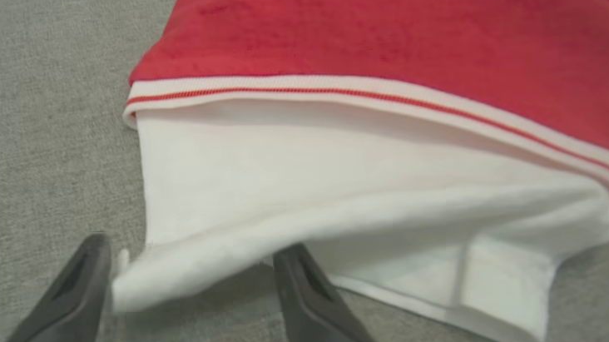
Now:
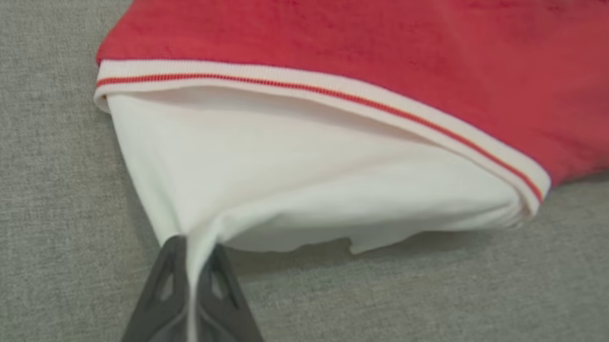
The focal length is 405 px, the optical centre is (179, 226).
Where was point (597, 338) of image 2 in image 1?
out of view
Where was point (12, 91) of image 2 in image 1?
out of view
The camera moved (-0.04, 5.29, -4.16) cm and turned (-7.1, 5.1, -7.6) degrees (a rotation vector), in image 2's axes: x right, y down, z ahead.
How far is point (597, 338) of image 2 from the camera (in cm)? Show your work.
Match in image 1: out of view, so can't triangulate
Depth ≈ 14.0 cm
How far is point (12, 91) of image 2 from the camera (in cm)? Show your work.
Match in image 1: out of view, so can't triangulate
Depth ≈ 14.8 cm
